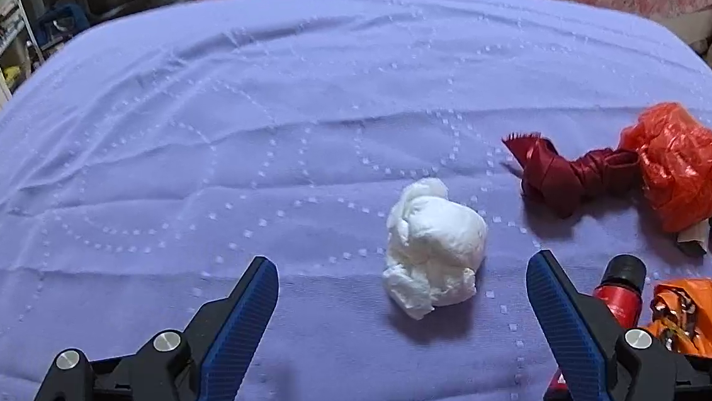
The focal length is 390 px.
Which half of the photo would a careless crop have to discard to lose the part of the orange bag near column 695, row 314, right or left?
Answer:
right
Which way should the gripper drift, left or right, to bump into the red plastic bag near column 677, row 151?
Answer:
right
